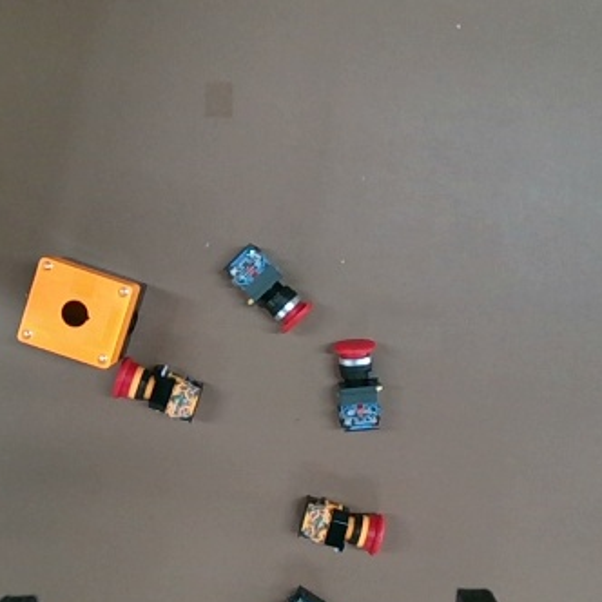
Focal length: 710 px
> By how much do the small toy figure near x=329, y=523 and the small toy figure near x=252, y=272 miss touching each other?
0.156 metres
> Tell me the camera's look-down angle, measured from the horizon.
85 deg
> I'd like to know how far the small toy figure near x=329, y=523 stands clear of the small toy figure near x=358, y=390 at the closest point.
0.070 metres
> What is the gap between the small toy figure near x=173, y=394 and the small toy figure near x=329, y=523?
0.130 metres
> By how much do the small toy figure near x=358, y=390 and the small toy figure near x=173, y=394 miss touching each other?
0.119 metres
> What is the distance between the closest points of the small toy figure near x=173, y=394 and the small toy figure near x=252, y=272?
0.082 metres
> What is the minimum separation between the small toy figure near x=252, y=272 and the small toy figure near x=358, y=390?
0.039 metres
